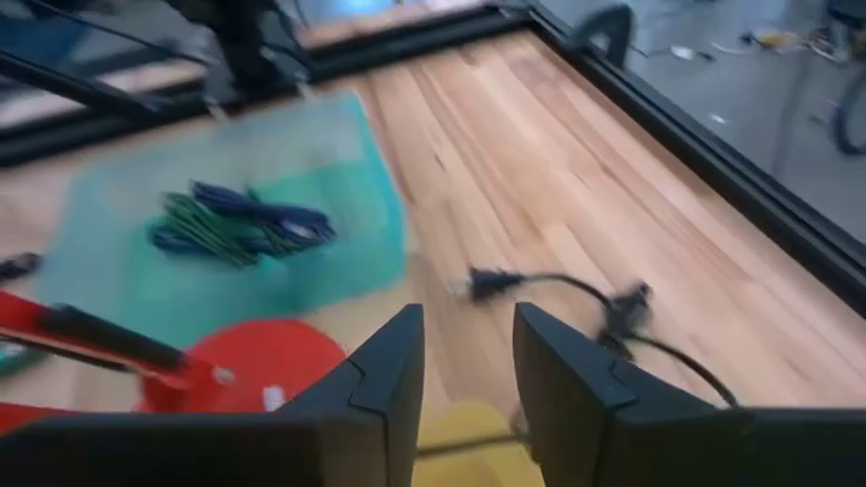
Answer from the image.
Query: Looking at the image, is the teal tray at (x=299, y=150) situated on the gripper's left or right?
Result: Left!
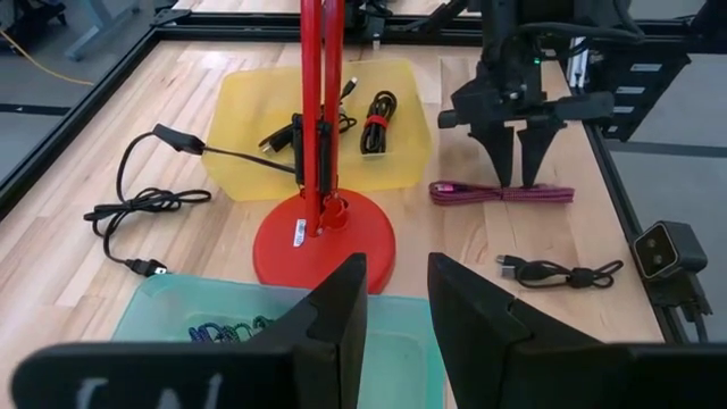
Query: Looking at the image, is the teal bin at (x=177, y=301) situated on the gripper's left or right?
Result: Left!
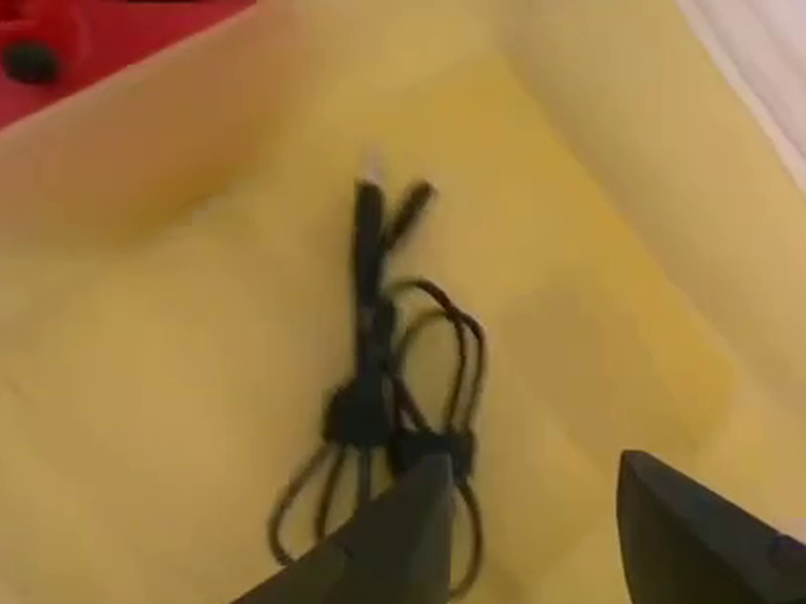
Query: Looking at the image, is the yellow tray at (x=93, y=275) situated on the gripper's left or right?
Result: Left!
